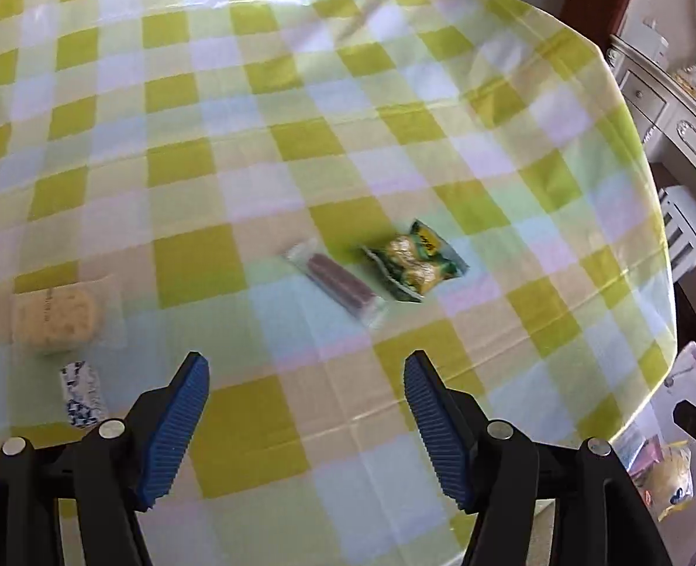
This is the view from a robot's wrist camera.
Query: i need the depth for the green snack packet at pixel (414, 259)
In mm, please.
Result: It's 225 mm away.
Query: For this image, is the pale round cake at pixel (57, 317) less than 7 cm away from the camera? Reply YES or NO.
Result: NO
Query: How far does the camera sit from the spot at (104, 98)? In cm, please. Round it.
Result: About 28 cm from the camera.
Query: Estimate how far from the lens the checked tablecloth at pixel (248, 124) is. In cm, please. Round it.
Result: Estimated at 30 cm.
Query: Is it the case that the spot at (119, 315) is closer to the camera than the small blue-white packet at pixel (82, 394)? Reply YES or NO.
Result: NO
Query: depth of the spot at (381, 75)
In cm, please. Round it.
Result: Approximately 36 cm.
